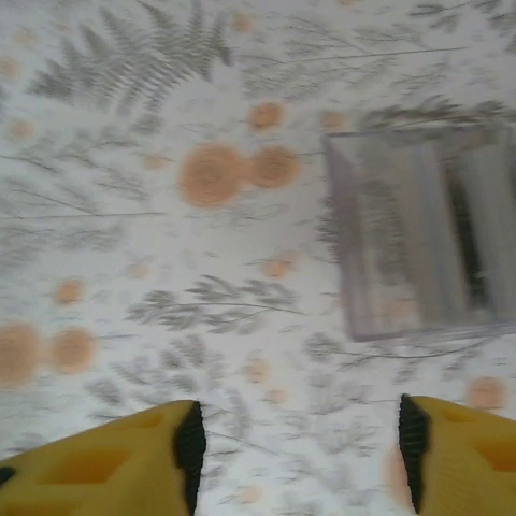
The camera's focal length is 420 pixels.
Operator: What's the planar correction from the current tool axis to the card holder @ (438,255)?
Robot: 8.5 cm to the right and 3.4 cm down.
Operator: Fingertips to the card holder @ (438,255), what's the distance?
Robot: About 18.4 cm.
